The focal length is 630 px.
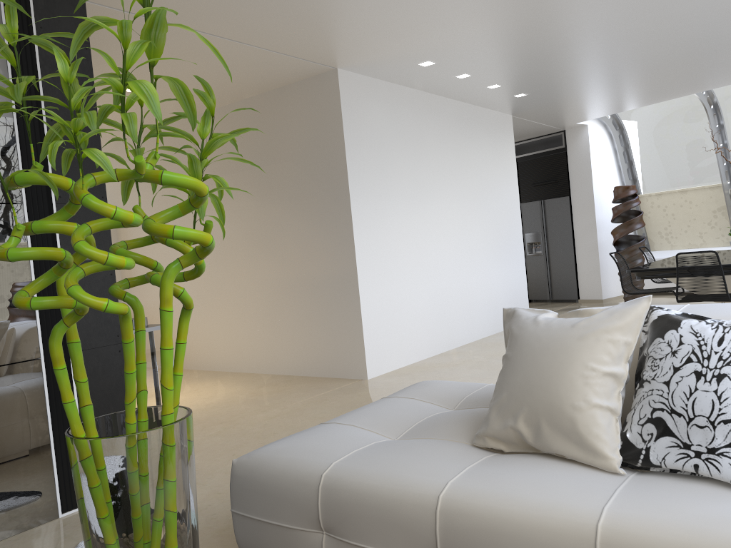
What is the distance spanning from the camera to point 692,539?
1.46 metres

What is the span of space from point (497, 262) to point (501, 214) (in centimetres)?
67

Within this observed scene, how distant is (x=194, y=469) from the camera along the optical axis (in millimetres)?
1081

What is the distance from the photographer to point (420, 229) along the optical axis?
6.79 metres

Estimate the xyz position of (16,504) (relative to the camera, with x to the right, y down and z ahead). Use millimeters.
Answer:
(-1675, 1107, 3035)

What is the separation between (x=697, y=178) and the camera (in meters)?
10.1

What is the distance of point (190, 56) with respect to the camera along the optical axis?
5126mm

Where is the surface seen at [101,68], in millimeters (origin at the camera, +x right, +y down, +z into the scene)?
(-2164, -1690, 5194)

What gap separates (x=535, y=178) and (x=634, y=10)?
20.1 feet

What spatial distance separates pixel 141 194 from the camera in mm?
7841

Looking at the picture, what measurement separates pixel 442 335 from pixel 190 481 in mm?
6090

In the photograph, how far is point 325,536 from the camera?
83.3 inches

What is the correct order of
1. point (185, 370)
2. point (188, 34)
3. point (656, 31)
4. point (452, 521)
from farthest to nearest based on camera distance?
point (185, 370)
point (656, 31)
point (188, 34)
point (452, 521)

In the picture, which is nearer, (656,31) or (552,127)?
(656,31)

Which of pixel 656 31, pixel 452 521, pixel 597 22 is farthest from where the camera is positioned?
pixel 656 31

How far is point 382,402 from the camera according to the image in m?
2.92

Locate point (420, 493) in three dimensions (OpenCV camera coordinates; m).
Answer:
(0.16, 0.66, 1.90)

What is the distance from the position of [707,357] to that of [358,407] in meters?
3.40

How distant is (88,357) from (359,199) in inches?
126

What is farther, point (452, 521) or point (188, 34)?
point (188, 34)

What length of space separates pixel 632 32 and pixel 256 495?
206 inches

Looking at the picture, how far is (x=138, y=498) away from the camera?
3.22 feet

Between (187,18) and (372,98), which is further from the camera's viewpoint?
(372,98)
